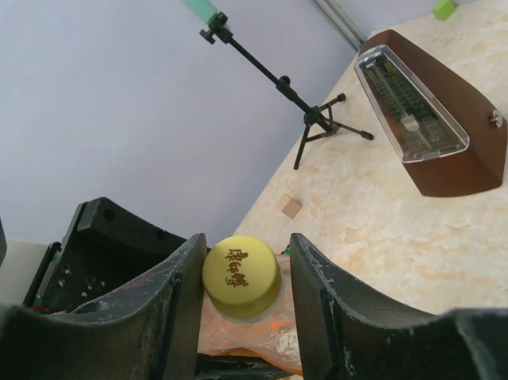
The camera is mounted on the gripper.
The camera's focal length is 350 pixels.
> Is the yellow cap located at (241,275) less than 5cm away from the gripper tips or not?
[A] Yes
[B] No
A
